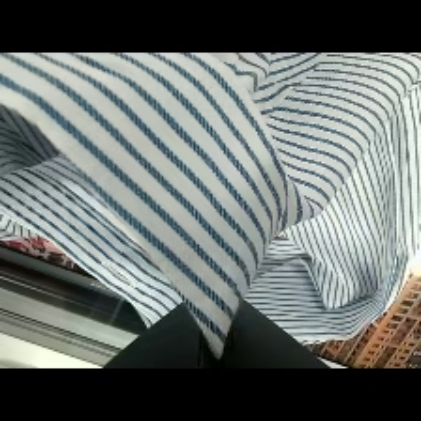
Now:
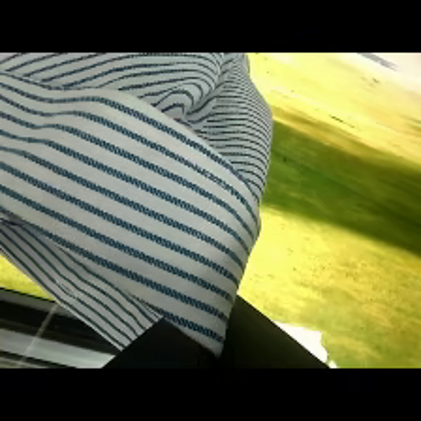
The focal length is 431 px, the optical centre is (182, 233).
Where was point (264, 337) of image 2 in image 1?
on the gripper
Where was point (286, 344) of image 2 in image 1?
on the gripper
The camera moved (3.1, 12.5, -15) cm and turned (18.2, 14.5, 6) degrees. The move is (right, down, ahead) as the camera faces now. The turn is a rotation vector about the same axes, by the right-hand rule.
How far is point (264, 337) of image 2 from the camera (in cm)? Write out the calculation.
Match in image 1: it moves with the camera, so can't triangulate
Depth by eye ≈ 12.2 cm
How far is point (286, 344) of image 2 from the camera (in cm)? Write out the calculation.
Match in image 1: it moves with the camera, so can't triangulate
Depth by eye ≈ 11.8 cm
